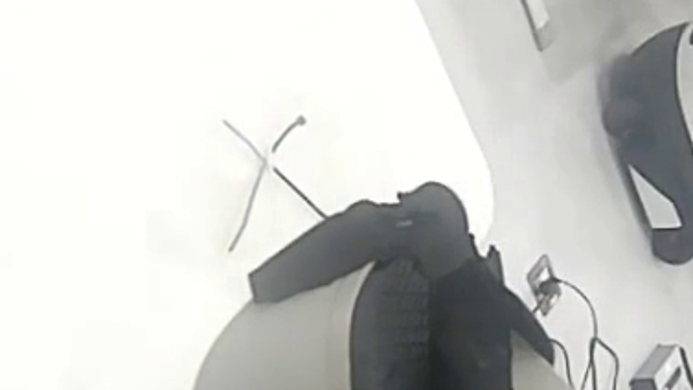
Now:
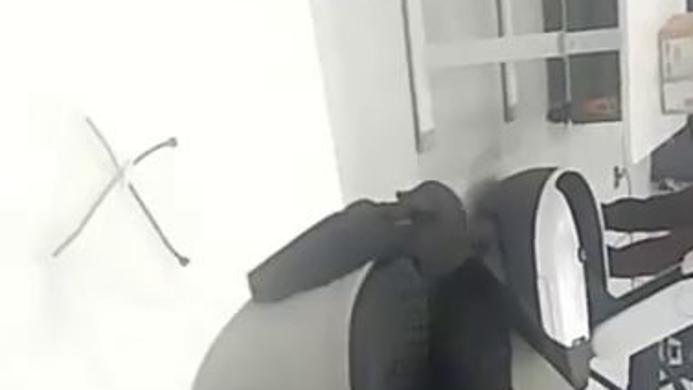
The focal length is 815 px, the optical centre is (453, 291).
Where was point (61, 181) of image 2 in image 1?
[216, 181]
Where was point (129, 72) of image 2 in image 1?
[245, 65]
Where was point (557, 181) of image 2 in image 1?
[691, 36]
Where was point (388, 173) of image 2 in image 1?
[516, 80]
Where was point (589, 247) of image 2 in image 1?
out of view
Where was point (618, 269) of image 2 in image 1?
out of view
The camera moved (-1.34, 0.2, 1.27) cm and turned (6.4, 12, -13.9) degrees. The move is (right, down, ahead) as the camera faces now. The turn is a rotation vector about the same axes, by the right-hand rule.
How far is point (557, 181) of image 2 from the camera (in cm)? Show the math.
Match in image 1: (691, 36)
Lens distortion: small
Corrected for the turn = (691, 36) rotated by (-6.4, -12, 13.9) degrees = (551, 181)
Disparity in x = 551 − 557 = -6 px, too small to triangulate
Depth ≈ 246.4 cm
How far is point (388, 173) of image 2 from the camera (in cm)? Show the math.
Match in image 1: (516, 80)
Lens distortion: small
Corrected for the turn = (516, 80) rotated by (-6.4, -12, 13.9) degrees = (384, 175)
Disparity in x = 384 − 388 = -4 px, too small to triangulate
Depth ≈ 208.7 cm
